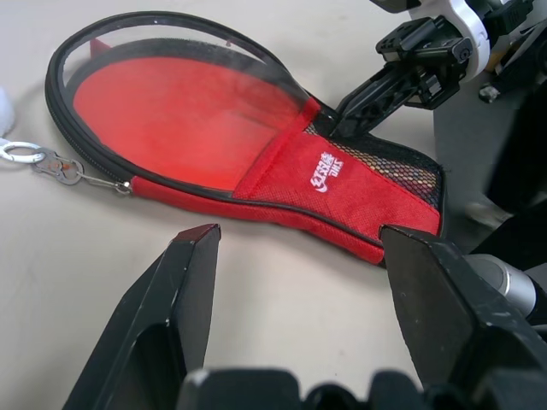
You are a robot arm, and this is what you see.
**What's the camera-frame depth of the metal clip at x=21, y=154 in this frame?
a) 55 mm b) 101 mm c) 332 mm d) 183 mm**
d

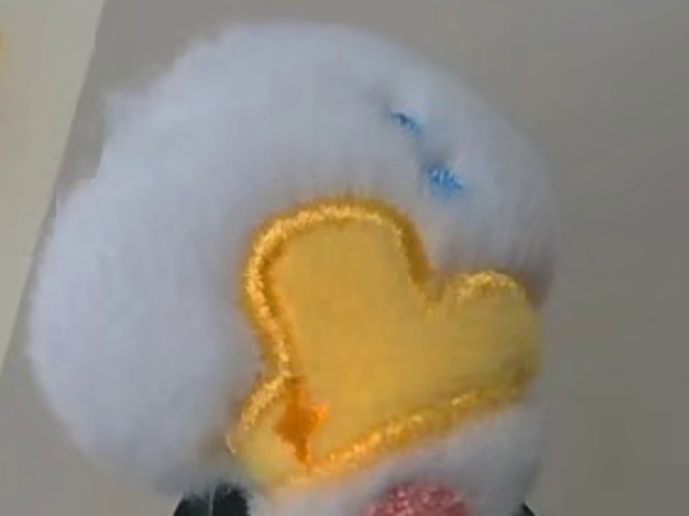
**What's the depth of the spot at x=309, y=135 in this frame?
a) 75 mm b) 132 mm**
a

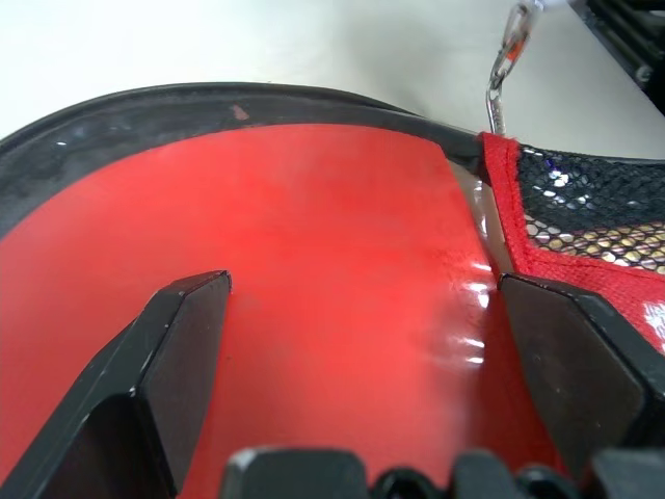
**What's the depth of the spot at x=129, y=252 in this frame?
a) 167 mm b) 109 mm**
b

